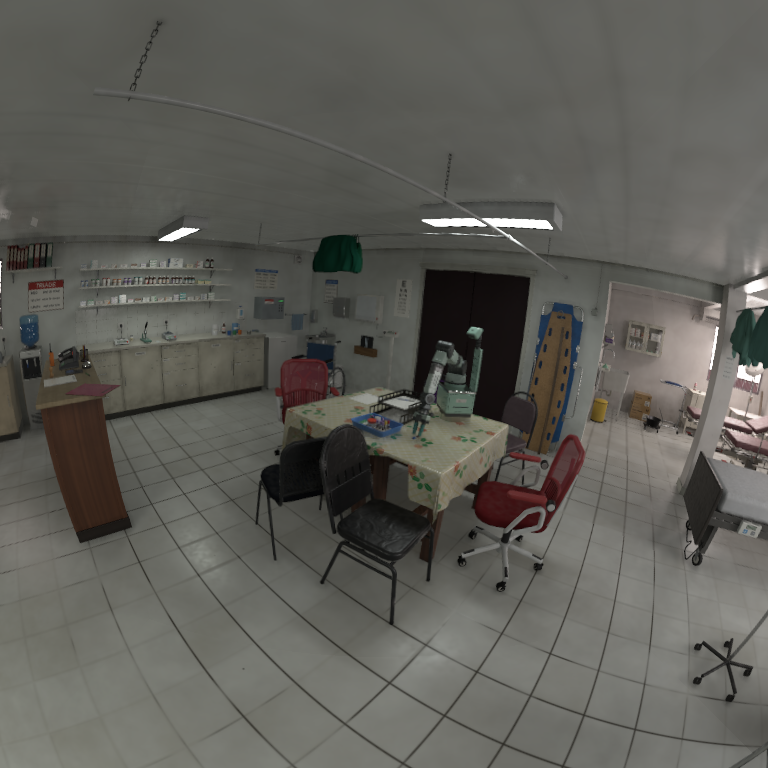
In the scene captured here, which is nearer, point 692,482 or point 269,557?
point 269,557

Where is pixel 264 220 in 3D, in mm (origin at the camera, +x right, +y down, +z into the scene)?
(-1265, -1730, 3254)

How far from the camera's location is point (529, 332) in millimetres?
3926

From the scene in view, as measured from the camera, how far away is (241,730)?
0.800 m

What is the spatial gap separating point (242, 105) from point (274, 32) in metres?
0.491

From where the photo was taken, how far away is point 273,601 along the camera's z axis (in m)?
1.563

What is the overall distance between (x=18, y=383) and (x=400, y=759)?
17.015ft

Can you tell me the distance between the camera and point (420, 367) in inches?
197.35

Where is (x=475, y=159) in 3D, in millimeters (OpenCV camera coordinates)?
(452, -1108, 1429)

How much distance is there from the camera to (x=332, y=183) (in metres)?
2.035

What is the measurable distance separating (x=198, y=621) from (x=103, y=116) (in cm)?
236.3

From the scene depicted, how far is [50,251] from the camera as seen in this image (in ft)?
8.215

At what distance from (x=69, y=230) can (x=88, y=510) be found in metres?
3.225

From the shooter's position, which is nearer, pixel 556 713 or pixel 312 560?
pixel 556 713

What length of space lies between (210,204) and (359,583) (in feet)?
10.187

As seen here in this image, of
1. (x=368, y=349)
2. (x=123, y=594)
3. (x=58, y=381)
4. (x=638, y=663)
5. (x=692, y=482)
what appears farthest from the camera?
(x=368, y=349)

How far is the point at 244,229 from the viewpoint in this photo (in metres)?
3.746

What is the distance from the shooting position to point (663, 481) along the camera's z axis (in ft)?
10.011

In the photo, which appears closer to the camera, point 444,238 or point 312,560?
point 312,560

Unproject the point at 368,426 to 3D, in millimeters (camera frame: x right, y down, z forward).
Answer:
(-97, 265, 2155)

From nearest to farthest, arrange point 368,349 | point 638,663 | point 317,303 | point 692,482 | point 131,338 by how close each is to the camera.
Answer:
point 638,663 < point 692,482 < point 131,338 < point 368,349 < point 317,303

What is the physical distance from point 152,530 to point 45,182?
8.046 ft

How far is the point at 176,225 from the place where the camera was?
2908 millimetres
